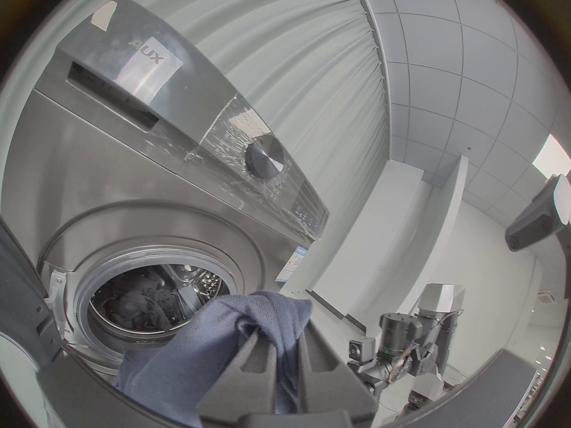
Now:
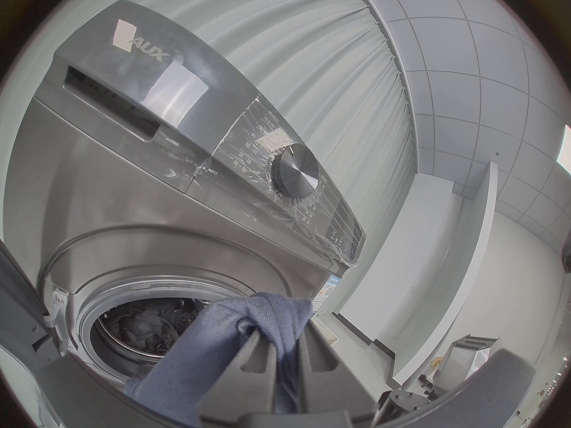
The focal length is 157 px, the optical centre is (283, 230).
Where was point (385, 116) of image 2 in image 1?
[360, 103]
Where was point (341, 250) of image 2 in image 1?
[305, 224]
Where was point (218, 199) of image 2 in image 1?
[203, 179]
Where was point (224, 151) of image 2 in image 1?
[209, 141]
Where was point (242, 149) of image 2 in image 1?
[222, 139]
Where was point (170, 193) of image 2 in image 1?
[165, 174]
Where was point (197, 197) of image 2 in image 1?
[186, 177]
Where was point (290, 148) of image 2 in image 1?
[260, 138]
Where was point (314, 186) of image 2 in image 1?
[279, 169]
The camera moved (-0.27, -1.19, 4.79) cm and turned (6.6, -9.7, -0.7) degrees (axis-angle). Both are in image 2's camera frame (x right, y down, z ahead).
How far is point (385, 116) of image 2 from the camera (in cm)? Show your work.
In image 1: (360, 103)
Lens distortion: too large to triangulate
Depth ≈ 113.0 cm
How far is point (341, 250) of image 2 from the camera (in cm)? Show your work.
In image 1: (305, 224)
Lens distortion: small
Corrected for the turn = (305, 224) rotated by (-6.6, 9.7, 0.7) degrees = (333, 243)
Disparity in x = 333 − 341 = -8 px, too small to triangulate
Depth ≈ 29.7 cm
